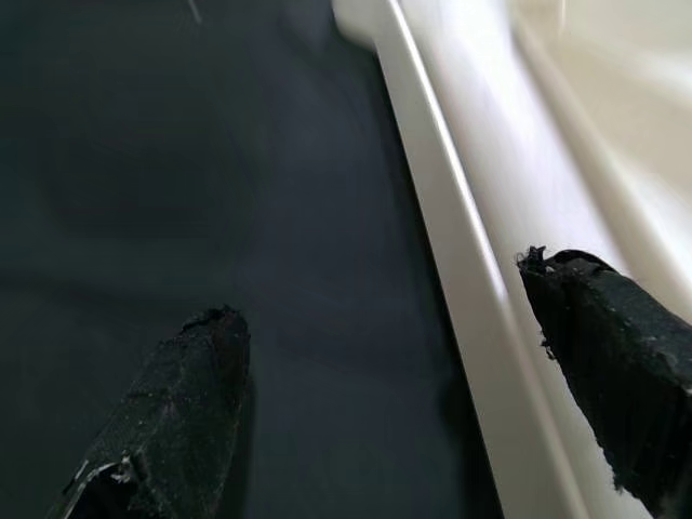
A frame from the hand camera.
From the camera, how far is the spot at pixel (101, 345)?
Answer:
14.0 cm.
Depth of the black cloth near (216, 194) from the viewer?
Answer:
17.9 cm.
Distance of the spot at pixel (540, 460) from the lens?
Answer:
9.6 cm.
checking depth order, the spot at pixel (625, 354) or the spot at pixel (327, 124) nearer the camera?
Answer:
The spot at pixel (625, 354).
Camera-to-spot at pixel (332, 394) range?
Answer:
13.5 cm.
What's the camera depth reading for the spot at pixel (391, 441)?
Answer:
12.9 cm.
